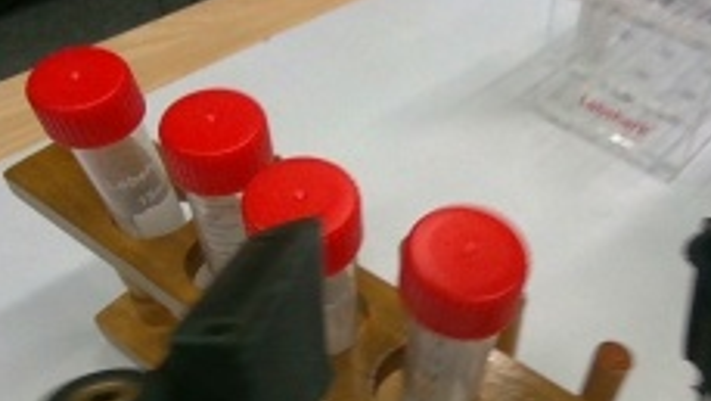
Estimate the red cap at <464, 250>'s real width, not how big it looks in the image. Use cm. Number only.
1.9
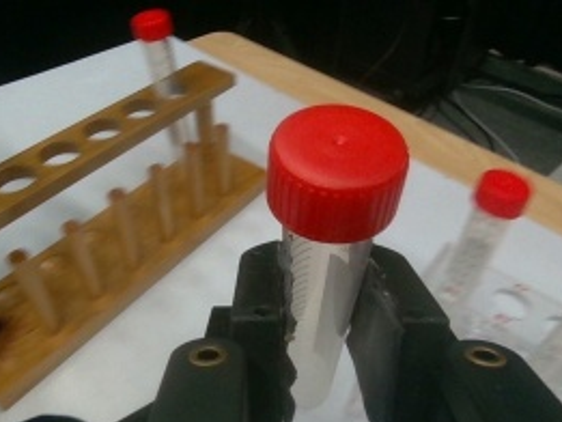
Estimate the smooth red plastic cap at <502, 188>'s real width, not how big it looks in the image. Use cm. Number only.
1.9
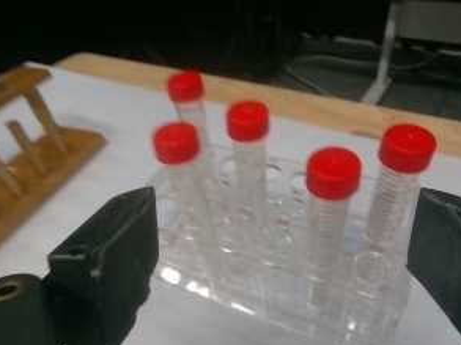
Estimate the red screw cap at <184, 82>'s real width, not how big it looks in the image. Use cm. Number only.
1.9
